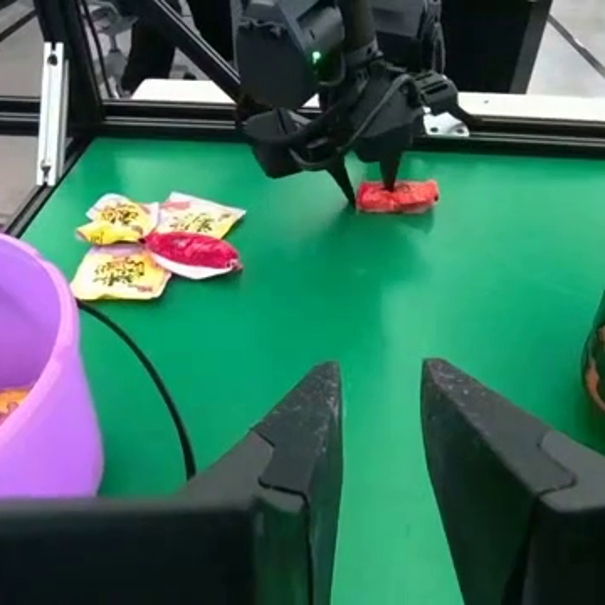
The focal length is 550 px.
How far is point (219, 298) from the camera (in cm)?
44.1
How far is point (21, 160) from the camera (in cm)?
59.6
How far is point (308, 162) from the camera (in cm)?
46.9
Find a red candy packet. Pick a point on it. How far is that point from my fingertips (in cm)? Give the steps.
Where the fingertips would meet: at (377, 393), depth ≈ 10.9 cm
Red candy packet: at (414, 195), depth ≈ 53.5 cm
Ahead = object depth - fingertip depth = 53.5 - 10.9 = 42.6 cm
Right of the fingertips ≈ 7.8 cm
Down from the fingertips ≈ -12.0 cm
Straight-line distance = √(ahead² + right² + down²) = √(42.6² + 7.8² + (-12.0)²) = 44.9 cm
